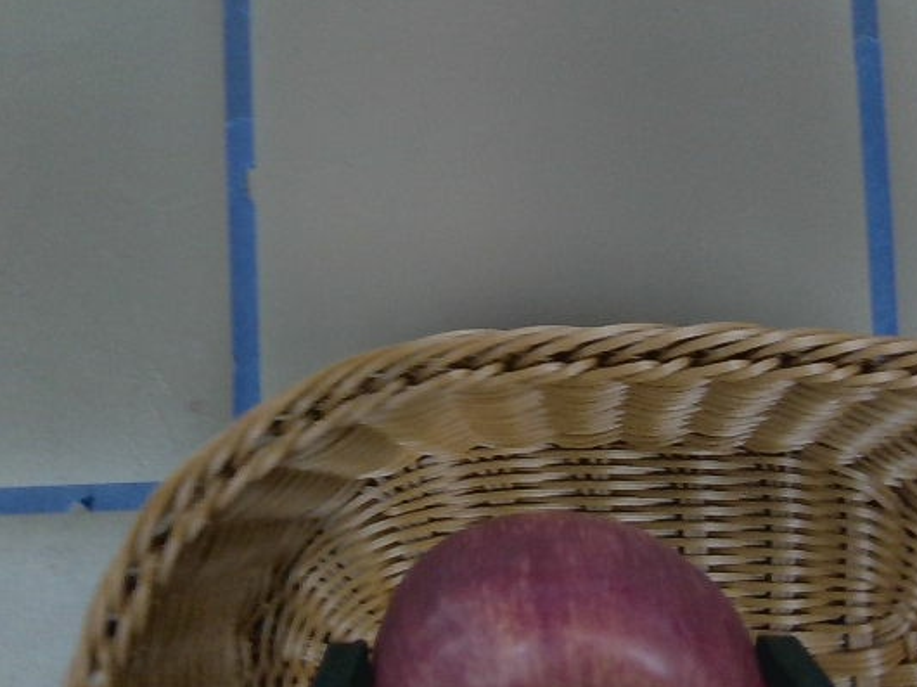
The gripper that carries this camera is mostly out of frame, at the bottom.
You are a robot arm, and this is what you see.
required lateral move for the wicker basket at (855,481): right
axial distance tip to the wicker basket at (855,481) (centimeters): 12
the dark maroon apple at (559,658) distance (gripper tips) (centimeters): 3
